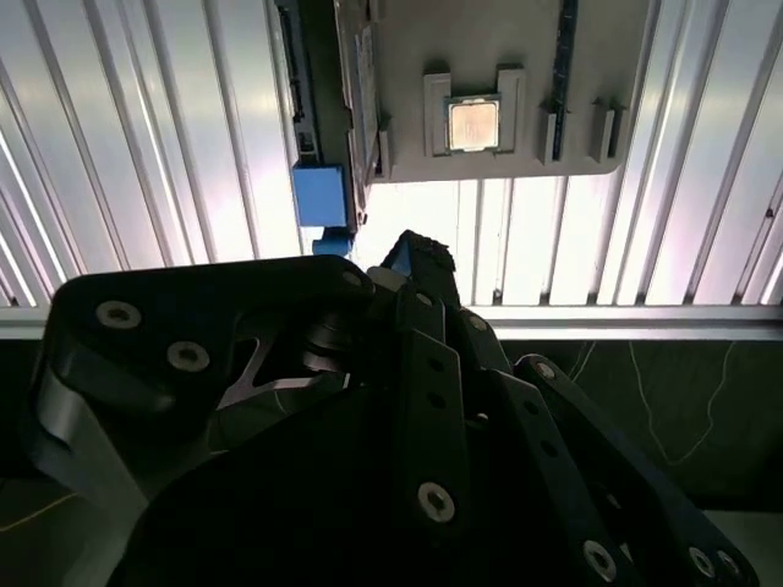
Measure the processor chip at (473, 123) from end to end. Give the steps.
Physical span ≈ 3.3 cm
Edges: (473, 99), (473, 151)
Apparent span = 151 − 99 = 52 px
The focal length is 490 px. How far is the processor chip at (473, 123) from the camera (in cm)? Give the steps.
Depth = focal length × physical span ÷ apparent span = 490 × 3.3 ÷ 52 = 31.1 cm
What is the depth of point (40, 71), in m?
0.34
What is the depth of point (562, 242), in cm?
38.5
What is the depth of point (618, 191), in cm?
36.1
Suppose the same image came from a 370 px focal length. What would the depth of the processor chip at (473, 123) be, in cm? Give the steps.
Depth = focal length × physical span ÷ apparent span = 370 × 3.3 ÷ 52 = 23.5 cm
